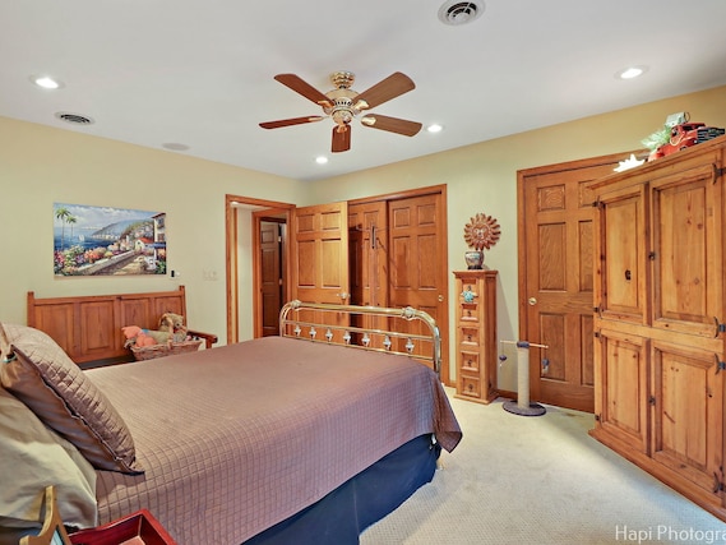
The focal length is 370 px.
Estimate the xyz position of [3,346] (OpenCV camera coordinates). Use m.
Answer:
(-1.15, 0.24, 1.18)

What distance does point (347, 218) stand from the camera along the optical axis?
4.66 metres

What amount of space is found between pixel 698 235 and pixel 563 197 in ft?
4.94

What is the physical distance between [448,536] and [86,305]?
3400 mm

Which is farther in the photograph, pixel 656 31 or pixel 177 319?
pixel 177 319

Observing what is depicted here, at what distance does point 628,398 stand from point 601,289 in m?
0.77

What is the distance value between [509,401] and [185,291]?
139 inches

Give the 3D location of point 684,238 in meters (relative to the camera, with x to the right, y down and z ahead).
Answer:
(1.80, -0.19, 2.13)

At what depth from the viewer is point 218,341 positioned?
437 centimetres

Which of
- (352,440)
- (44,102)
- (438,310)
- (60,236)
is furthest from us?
(438,310)

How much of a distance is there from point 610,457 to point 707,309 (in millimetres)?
1202

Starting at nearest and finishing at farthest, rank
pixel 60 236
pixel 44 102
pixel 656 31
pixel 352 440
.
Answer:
pixel 352 440
pixel 656 31
pixel 44 102
pixel 60 236

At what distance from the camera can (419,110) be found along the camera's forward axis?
119 inches

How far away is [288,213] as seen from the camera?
5237mm

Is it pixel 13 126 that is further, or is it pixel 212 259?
pixel 212 259

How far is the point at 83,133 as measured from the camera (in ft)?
11.0

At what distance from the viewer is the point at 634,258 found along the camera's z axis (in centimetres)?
245

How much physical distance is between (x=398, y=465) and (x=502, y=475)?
2.49 ft

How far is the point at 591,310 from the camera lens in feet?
10.9

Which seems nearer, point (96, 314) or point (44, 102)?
point (44, 102)

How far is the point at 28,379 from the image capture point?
997 millimetres

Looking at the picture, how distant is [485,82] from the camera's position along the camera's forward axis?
2586 millimetres

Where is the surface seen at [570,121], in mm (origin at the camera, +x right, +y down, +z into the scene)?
(1850, -1342, 3372)
